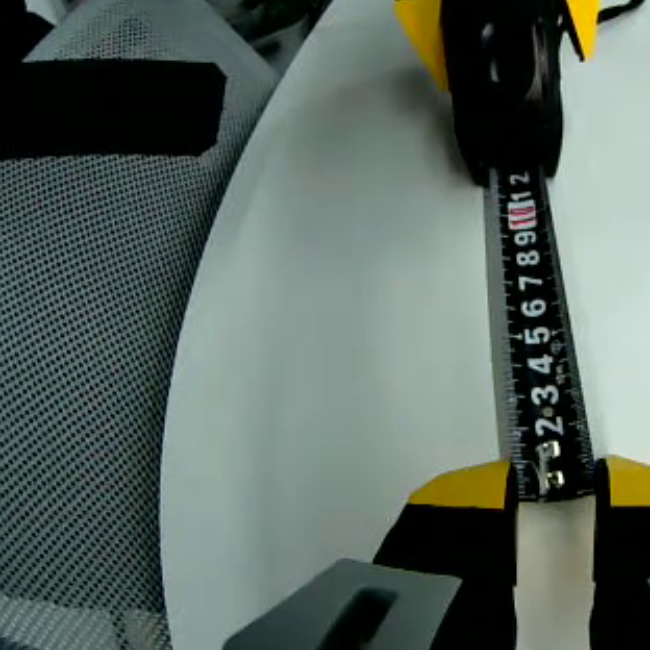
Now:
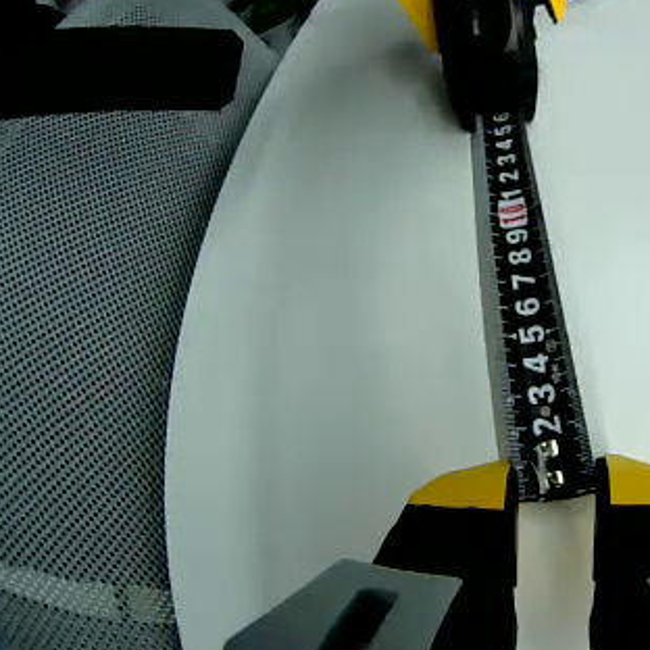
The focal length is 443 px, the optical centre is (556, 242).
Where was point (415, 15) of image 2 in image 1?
[423, 49]
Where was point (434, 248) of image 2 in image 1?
[439, 311]
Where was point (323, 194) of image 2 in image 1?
[321, 237]
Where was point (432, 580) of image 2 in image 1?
on the gripper
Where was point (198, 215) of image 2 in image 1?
[193, 243]
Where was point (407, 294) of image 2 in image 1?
[410, 362]
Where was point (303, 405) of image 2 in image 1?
[300, 471]
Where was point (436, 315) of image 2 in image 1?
[441, 388]
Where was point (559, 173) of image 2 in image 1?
[577, 229]
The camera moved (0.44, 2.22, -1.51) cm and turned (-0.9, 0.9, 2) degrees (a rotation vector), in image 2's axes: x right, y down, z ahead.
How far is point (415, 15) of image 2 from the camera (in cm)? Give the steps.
Same point in image 1: (423, 49)
Lens distortion: too large to triangulate
Depth ≈ 20.1 cm
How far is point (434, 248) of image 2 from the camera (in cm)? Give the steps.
Same point in image 1: (439, 311)
Lens distortion: small
With the camera's turn undone = (439, 311) rotated by (0.9, -0.9, -2) degrees = (434, 308)
Disparity in y = 308 - 248 = 60 px
Pixels from centre = 308 - 242 = 66 px
Depth = (focal length * move down - pixels from centre * move ahead) / disparity = (443 * 2.22 - 66 * (-1.51)) / 60 = (983.46 - (-99.66)) / 60 = 1083.12 / 60 = 18.1 cm
